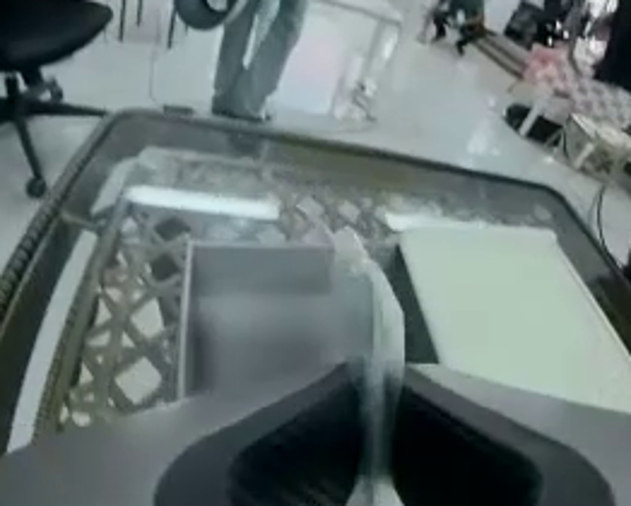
Question: Find the distance between the spot at x=133, y=71 and the camera.
Answer: 5.3 feet.

Question: Compute the norm of the vector from the spot at x=386, y=459 to the spot at x=59, y=377.
Answer: 0.8 feet.

Question: Give the depth of the spot at x=59, y=377 relative to the camera.
Answer: 0.8 feet.

